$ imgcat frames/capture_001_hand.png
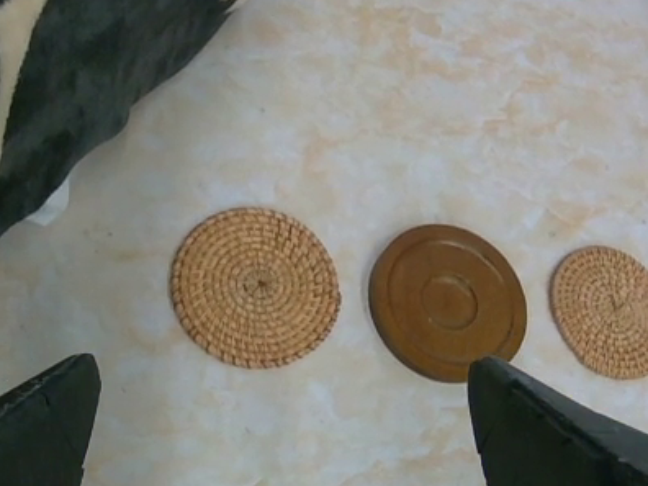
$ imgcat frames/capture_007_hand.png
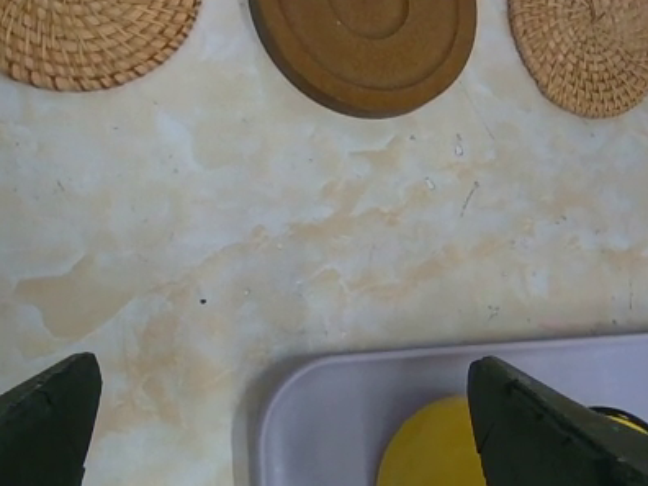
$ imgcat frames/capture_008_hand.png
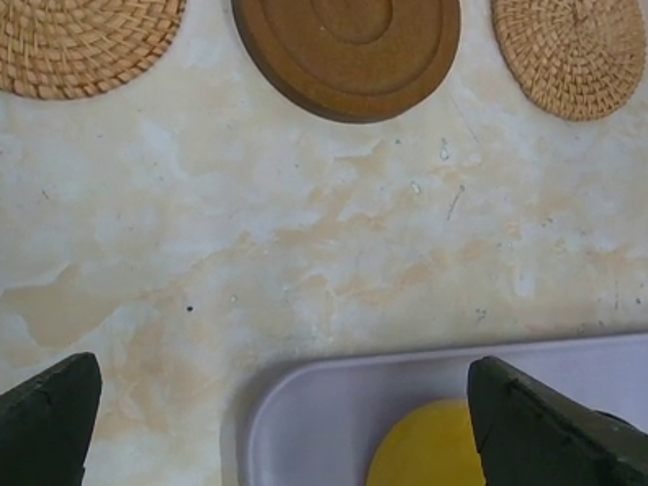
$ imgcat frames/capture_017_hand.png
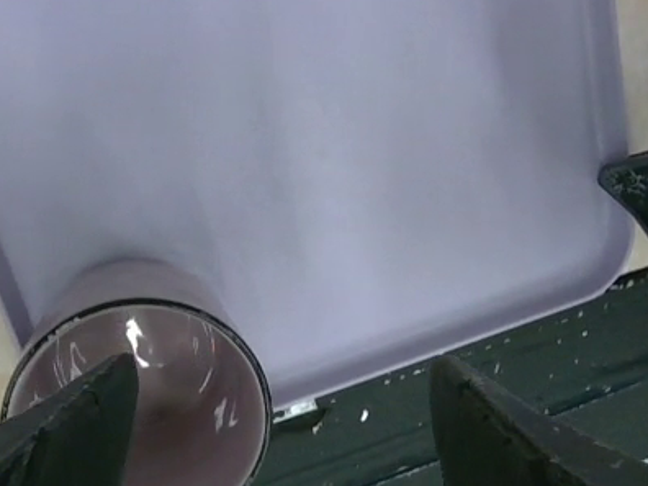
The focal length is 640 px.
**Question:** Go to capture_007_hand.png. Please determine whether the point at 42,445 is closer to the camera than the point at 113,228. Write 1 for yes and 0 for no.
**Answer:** 1

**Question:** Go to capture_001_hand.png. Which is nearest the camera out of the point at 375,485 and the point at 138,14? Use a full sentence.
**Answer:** Of the point at 375,485 and the point at 138,14, the camera is closer to the point at 138,14.

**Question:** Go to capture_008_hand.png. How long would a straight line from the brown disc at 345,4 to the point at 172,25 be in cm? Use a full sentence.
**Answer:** The brown disc at 345,4 and the point at 172,25 are 8.0 cm apart.

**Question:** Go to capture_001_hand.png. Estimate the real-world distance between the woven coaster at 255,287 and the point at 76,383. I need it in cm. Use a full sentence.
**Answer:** The segment joining the woven coaster at 255,287 and the point at 76,383 has a length of 26.9 cm.

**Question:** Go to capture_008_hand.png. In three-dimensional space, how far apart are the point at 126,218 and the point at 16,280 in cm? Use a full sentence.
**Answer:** The point at 126,218 and the point at 16,280 are 4.8 cm apart.

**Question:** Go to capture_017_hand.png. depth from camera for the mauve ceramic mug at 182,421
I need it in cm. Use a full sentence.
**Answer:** Seen from the camera, the mauve ceramic mug at 182,421 lies at a depth of 27.8 cm.

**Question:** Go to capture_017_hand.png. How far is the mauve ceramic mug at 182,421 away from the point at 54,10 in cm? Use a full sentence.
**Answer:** In the real scene, the mauve ceramic mug at 182,421 and the point at 54,10 are separated by 17.9 cm, point to point.

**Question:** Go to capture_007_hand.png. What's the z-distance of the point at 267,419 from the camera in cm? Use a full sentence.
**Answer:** The camera is separated from the point at 267,419 by 25.2 cm.

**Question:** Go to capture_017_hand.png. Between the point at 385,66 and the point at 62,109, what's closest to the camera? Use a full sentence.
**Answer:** Measured from the camera, the closer of the point at 385,66 and the point at 62,109 is the point at 62,109.

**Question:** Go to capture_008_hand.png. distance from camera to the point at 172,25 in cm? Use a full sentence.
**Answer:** The distance between the lens and the point at 172,25 is 26.6 cm.

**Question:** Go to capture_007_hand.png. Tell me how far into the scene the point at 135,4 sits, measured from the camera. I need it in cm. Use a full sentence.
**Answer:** The photo places the point at 135,4 at a depth of 25.9 cm.

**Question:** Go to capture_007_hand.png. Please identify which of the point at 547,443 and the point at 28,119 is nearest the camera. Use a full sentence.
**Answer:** Comparing how far the point at 547,443 and the point at 28,119 are from the camera, the nearer is the point at 547,443.

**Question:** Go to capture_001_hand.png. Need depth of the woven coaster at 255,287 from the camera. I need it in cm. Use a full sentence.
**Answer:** The z-distance from the camera to the woven coaster at 255,287 is 39.9 cm.

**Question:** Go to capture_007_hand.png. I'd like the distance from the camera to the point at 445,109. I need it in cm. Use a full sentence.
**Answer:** Along the camera's viewing axis, the point at 445,109 is 31.4 cm out.

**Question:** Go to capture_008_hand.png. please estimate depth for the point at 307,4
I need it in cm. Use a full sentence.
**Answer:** The point at 307,4 sits 28.7 cm from the camera.

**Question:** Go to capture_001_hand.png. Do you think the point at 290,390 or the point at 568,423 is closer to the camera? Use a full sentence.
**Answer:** From the camera's viewpoint, the closer of the point at 290,390 and the point at 568,423 is the point at 568,423.

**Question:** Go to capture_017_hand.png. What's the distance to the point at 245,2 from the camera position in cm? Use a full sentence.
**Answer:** Along the camera's viewing axis, the point at 245,2 is 27.7 cm out.

